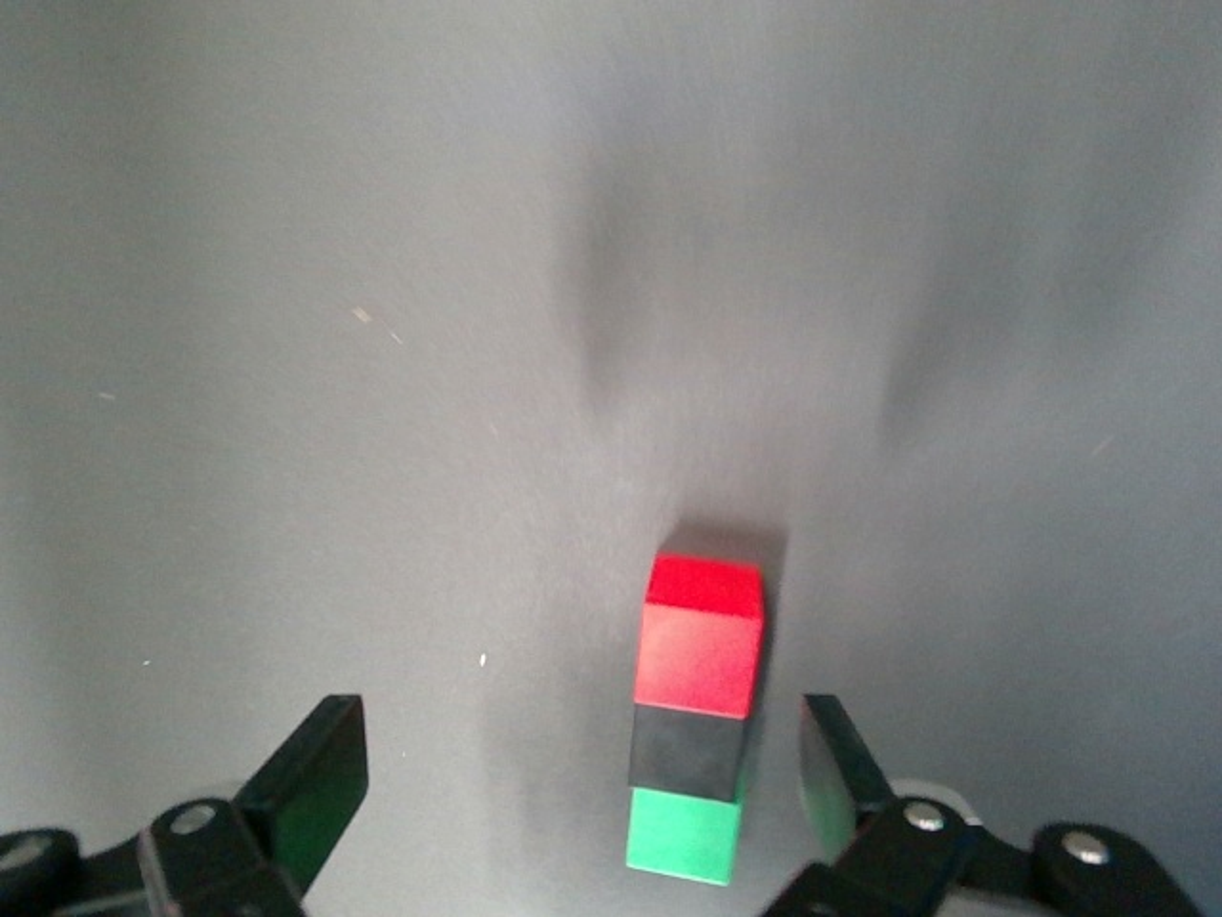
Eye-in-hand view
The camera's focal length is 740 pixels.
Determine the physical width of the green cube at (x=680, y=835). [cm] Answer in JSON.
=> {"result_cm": 3.4}
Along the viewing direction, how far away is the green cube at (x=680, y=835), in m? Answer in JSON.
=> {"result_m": 0.231}
